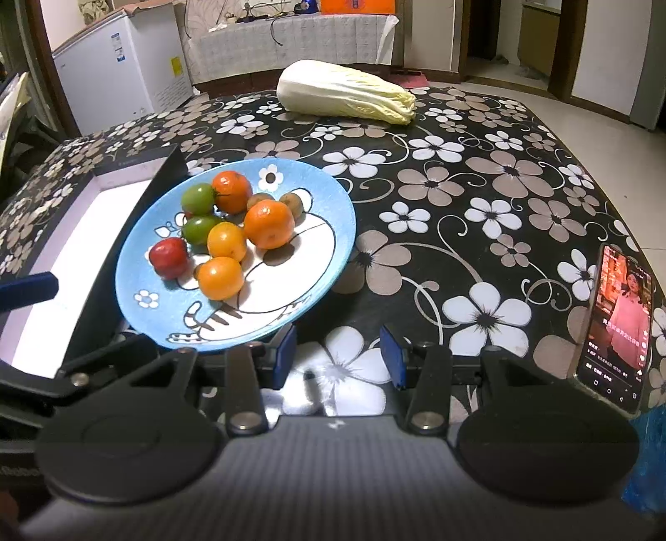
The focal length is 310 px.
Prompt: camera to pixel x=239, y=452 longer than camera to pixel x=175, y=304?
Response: no

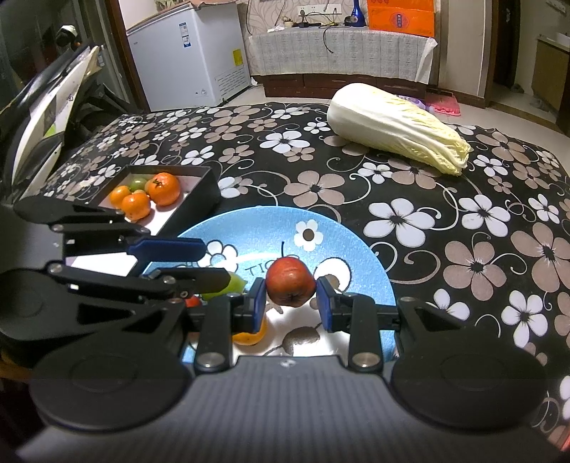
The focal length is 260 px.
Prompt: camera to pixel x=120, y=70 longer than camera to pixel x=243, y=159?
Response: yes

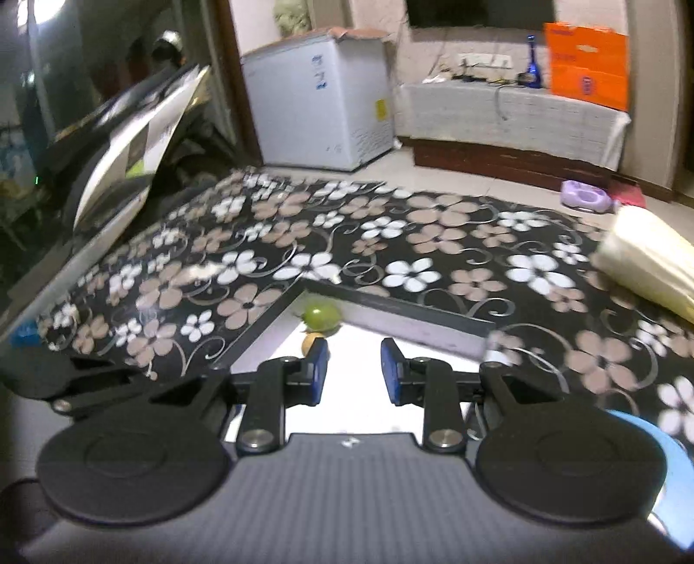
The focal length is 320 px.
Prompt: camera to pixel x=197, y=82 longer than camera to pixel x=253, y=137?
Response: no

